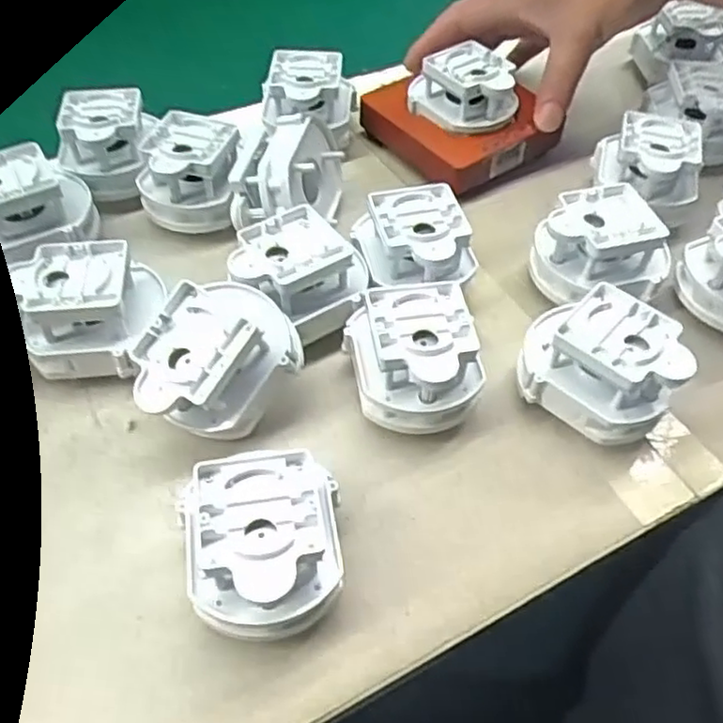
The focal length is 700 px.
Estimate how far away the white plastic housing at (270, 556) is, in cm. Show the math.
Edge pixels: (264, 449), (264, 639)
Actual size ≈ 7.2 cm
Apparent size = 639 - 449 = 190 px
Distance = focal length × actual size / apparent size = 700 × 7.2 / 190 = 26.5 cm
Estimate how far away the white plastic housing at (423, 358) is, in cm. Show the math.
Edge pixels: (414, 284), (414, 434)
Actual size ≈ 7.0 cm
Apparent size = 434 - 284 = 150 px
Distance = focal length × actual size / apparent size = 700 × 7.0 / 150 = 32.7 cm
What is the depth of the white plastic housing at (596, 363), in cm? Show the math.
Edge pixels: (529, 326), (668, 409)
Actual size ≈ 7.7 cm
Apparent size = √((668 - 529)² + (409 - 326)²) = 162 px
Distance = focal length × actual size / apparent size = 700 × 7.7 / 162 = 33.3 cm
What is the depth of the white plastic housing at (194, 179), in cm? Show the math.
Edge pixels: (187, 112), (187, 234)
Actual size ≈ 7.0 cm
Apparent size = 234 - 112 = 122 px
Distance = focal length × actual size / apparent size = 700 × 7.0 / 122 = 40.2 cm
